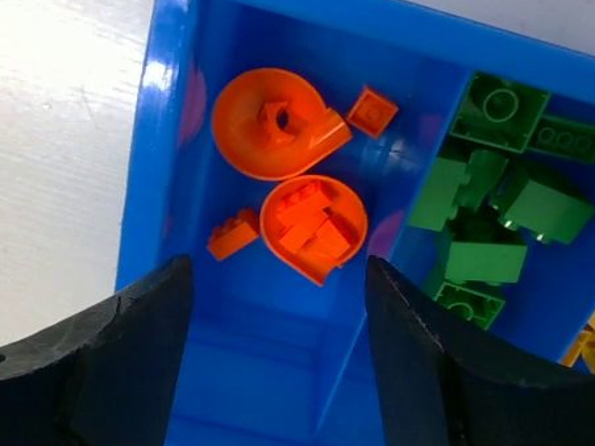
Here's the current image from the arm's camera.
Vertical direction in the photo, the orange brick at (306, 200) to the round orange plastic lego at (274, 126): up.
Vertical direction of the blue bin at (277, 400) from the orange brick at (306, 200) in the frame: down
